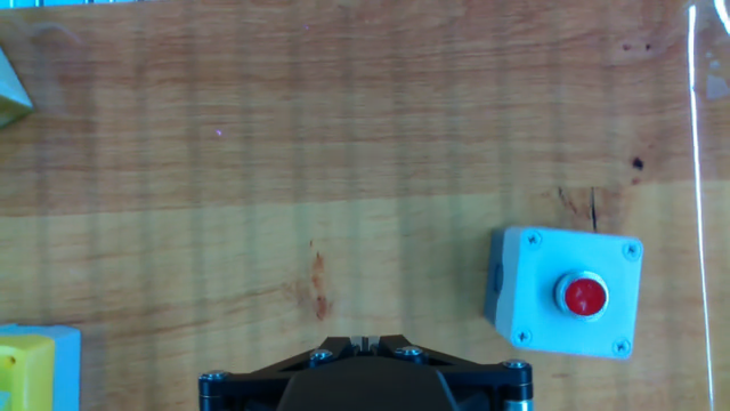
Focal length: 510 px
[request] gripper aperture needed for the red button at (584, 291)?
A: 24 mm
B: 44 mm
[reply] A
